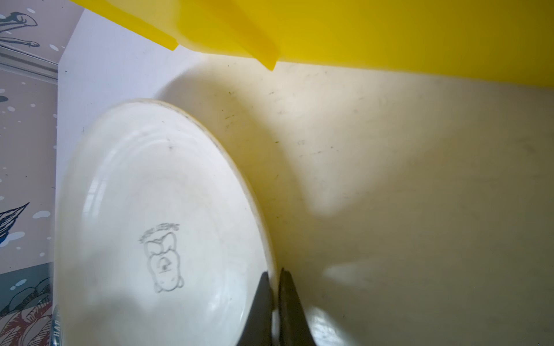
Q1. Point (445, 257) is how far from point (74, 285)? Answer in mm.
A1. 235

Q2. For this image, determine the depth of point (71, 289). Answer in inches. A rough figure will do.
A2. 6

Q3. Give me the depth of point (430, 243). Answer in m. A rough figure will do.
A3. 0.07

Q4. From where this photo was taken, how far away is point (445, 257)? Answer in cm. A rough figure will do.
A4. 7

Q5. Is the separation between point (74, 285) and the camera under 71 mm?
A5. nope

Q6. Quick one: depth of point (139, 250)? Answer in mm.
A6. 143

